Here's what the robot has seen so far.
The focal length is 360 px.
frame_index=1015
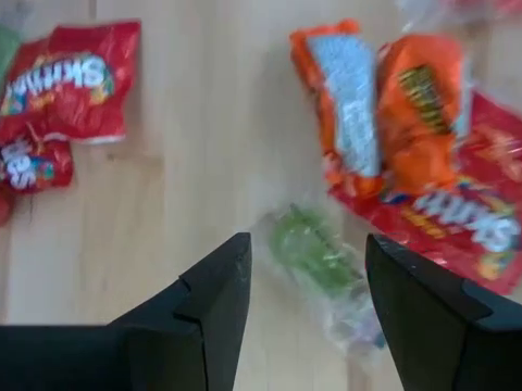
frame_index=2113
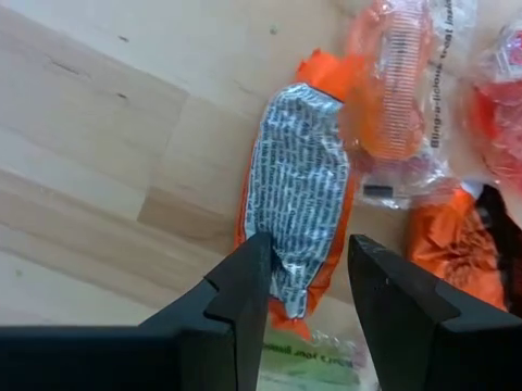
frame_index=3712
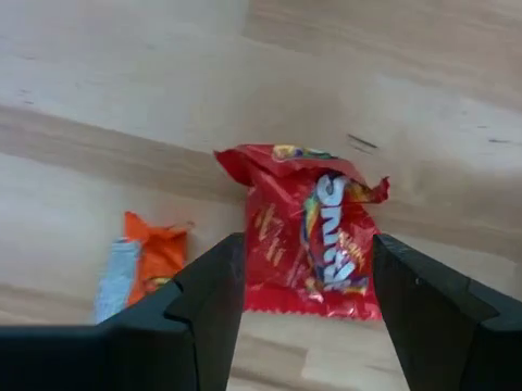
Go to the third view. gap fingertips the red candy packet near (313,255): 1.3 cm.
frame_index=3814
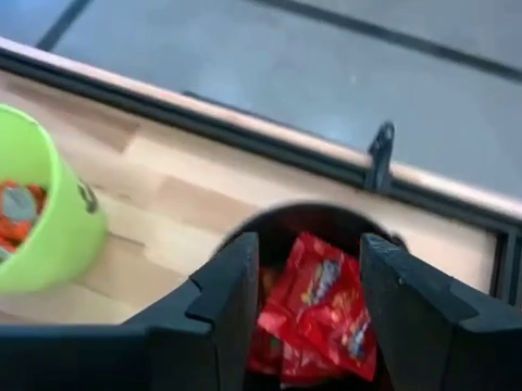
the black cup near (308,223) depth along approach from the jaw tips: 14.2 cm.
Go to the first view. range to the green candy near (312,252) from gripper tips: 4.2 cm.
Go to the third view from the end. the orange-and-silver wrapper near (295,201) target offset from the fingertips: Left by 0.8 cm, up by 2.1 cm, back by 0.9 cm.
